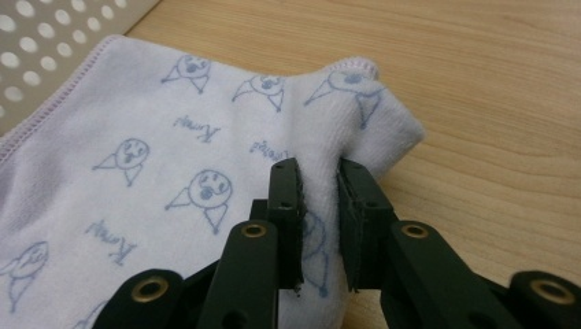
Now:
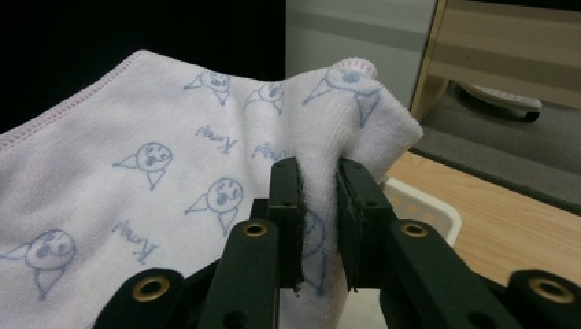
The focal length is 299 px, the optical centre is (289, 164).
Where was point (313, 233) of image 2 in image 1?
moved
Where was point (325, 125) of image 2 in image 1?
moved
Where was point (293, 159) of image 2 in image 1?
moved
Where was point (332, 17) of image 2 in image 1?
out of view
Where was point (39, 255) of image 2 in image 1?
moved
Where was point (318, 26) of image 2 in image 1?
out of view
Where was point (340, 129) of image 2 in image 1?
moved
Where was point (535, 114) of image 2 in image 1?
out of view
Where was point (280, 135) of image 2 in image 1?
moved
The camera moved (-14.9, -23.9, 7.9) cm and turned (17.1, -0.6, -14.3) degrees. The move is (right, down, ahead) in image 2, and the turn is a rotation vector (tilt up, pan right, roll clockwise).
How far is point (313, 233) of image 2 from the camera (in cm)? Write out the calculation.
In image 1: it moved, so can't triangulate
Depth by eye ≈ 9.3 cm
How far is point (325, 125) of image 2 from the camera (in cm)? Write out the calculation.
In image 1: it moved, so can't triangulate
Depth by eye ≈ 10.2 cm
